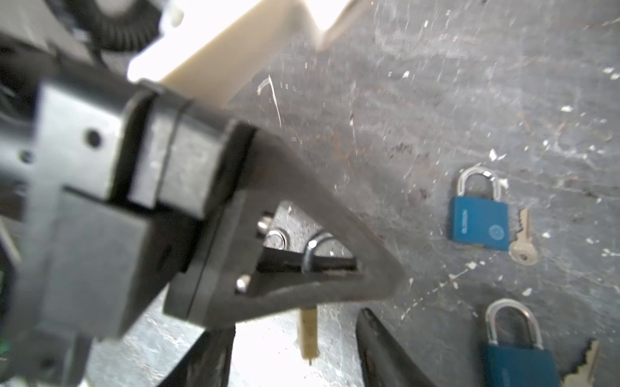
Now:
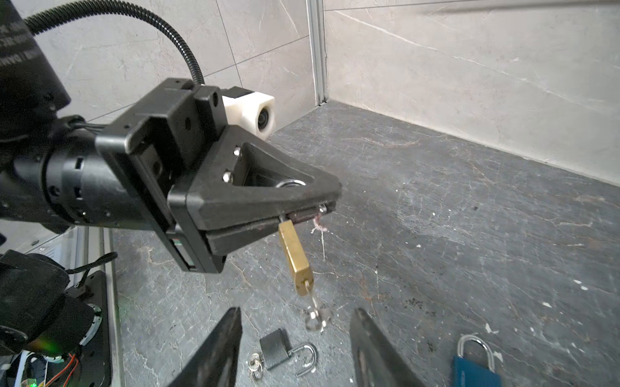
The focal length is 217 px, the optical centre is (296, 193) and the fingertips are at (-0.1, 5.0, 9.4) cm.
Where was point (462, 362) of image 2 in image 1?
[462, 201]
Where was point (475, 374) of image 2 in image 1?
[476, 209]
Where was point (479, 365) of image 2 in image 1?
[482, 197]
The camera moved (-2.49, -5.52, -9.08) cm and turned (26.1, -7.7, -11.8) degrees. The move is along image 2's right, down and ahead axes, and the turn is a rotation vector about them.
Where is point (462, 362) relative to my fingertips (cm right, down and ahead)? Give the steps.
In image 1: (462, 201)
Lens distortion: small
Corrected for the turn = (462, 201) rotated by (-26.1, 7.7, 11.8) degrees = (535, 371)
Shift in x = 535 - 462 = 73 px
Pixels from centre = 535 - 296 = 239 px
Depth = (focal length × move right - pixels from centre × move ahead) / shift = (217 × (-2.49) - 239 × (-9.08)) / 73 = (-540.33 - (-2170.12)) / 73 = 1629.79 / 73 = 22.3 cm
Right of the camera ≈ 17.1 cm
Down from the camera ≈ 16.3 cm
From the fingertips = (right, down, depth) - fingertips = (17.1, 16.3, 22.3) - (-0.1, 5.0, 9.4) = (17.2, 11.3, 12.9) cm
Is that point where the fingertips would close? no
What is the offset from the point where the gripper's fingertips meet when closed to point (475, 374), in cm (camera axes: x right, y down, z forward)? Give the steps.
In image 1: (476, 209)
Lens distortion: small
Corrected for the turn = (476, 209) rotated by (-26.1, 7.7, 11.8) degrees = (561, 391)
Shift in x = 561 - 475 = 86 px
Pixels from centre = 561 - 296 = 265 px
Depth = (focal length × move right - pixels from centre × move ahead) / shift = (217 × (-2.49) - 265 × (-9.08)) / 86 = (-540.33 - (-2406.2)) / 86 = 1865.87 / 86 = 21.7 cm
Right of the camera ≈ 18.0 cm
Down from the camera ≈ 17.0 cm
From the fingertips = (right, down, depth) - fingertips = (18.0, 17.0, 21.7) - (-0.1, 5.0, 9.4) = (18.1, 12.0, 12.3) cm
Is that point where the fingertips would close? no
